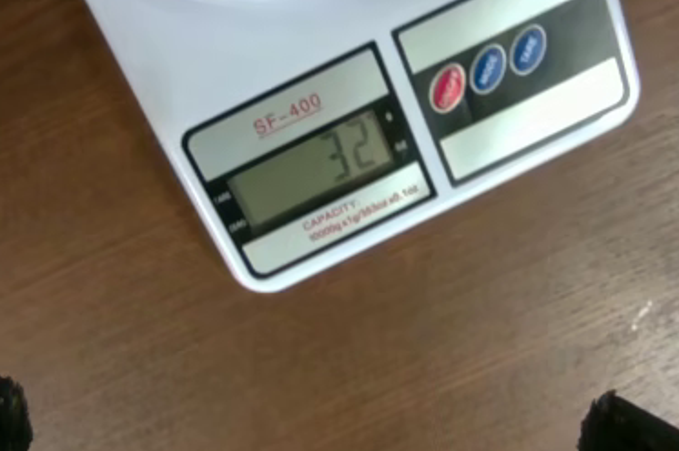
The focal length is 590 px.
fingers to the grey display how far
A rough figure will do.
0.11m
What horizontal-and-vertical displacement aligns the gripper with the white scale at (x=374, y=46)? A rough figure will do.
Right: 0.02m / up: 0.04m
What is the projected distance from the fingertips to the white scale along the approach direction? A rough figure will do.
0.12m
